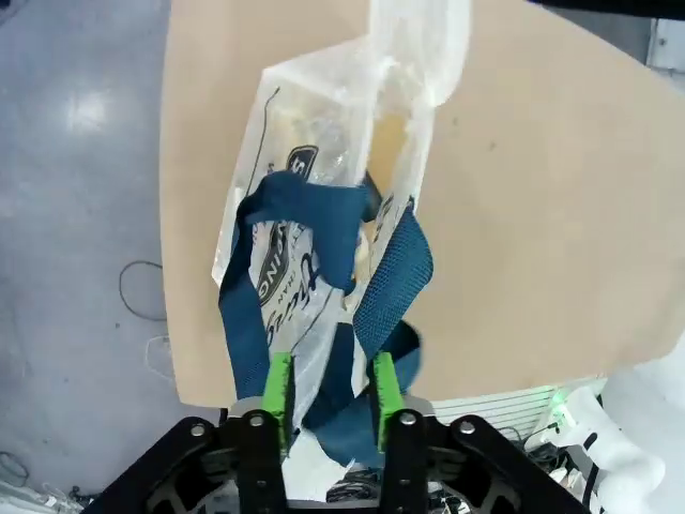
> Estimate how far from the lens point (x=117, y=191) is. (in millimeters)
1164 millimeters
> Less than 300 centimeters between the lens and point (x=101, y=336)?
yes
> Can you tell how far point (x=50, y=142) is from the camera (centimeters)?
107.1 centimeters
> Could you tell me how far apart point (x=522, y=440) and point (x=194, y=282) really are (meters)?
1.053 meters
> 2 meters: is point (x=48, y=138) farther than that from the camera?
no
